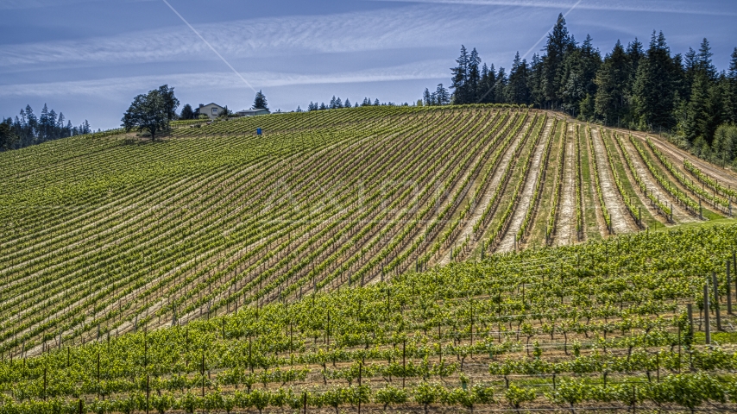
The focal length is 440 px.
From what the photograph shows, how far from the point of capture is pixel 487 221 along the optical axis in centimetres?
3847

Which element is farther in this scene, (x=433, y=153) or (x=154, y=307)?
(x=433, y=153)

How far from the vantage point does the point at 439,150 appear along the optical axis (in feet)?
204

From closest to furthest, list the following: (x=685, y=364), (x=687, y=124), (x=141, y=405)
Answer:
(x=685, y=364) < (x=141, y=405) < (x=687, y=124)

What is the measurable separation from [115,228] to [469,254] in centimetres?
3768

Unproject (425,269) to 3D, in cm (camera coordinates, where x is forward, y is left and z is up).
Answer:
(3152, -408, -445)

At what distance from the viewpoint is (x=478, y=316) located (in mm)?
20531

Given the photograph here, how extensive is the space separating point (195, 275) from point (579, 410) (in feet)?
97.3

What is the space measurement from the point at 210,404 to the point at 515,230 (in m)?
27.2

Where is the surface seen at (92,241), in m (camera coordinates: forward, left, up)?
(44.44, 27.63, -3.50)

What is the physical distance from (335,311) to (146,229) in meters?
31.1

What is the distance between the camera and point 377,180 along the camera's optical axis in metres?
52.7

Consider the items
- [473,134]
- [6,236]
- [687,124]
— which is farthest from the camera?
[473,134]

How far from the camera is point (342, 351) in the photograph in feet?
61.9

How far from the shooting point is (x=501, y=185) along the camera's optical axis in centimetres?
4675

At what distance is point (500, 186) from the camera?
151 feet

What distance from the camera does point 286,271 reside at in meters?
34.4

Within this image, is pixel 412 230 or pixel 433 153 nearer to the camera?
pixel 412 230

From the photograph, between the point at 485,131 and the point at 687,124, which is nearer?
the point at 687,124

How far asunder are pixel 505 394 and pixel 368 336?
7.77 meters

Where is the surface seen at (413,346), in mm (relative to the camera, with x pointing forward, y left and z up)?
(17984, -1838, -5653)

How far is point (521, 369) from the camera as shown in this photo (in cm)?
1517

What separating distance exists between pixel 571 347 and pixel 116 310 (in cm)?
2956
